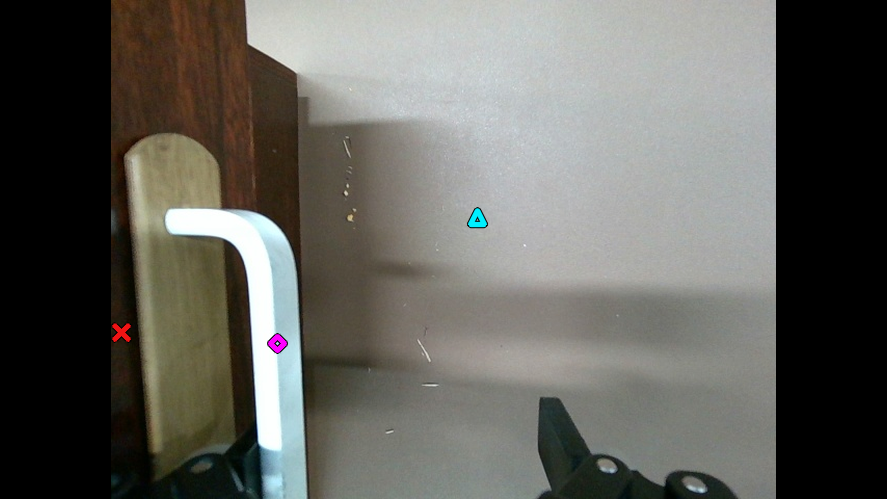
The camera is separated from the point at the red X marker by 11 cm.
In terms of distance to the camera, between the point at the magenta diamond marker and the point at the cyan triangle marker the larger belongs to the point at the cyan triangle marker.
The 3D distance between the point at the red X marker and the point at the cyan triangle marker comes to 18 cm.
